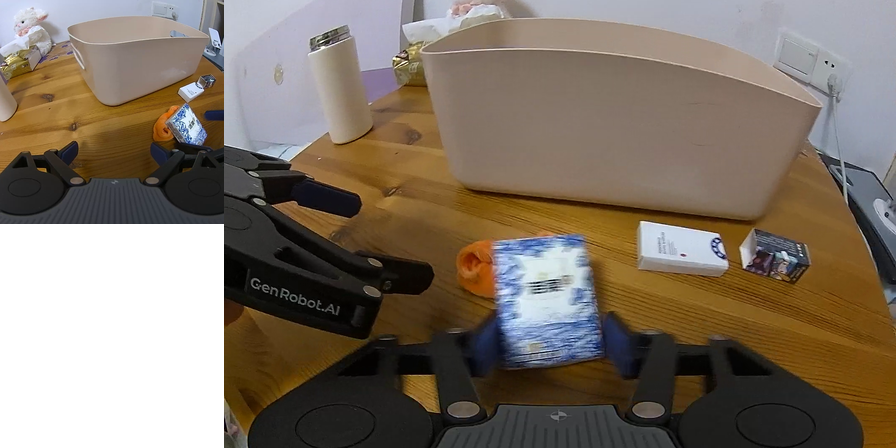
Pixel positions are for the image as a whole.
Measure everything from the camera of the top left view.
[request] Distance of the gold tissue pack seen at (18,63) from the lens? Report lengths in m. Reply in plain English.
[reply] About 0.301 m.
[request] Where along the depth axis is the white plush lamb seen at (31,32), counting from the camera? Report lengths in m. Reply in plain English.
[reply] 0.310 m.
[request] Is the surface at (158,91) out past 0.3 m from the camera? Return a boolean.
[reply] False
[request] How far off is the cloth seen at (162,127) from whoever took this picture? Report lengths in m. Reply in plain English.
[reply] Looks like 0.161 m.
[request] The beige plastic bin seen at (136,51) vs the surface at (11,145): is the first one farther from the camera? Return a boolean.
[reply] False
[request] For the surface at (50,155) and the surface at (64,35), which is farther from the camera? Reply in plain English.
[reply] Farther: the surface at (64,35)
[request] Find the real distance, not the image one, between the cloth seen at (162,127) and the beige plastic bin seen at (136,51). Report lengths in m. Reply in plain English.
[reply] roughly 0.102 m
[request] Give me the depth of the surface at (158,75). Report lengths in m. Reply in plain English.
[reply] I'd say 0.190 m.
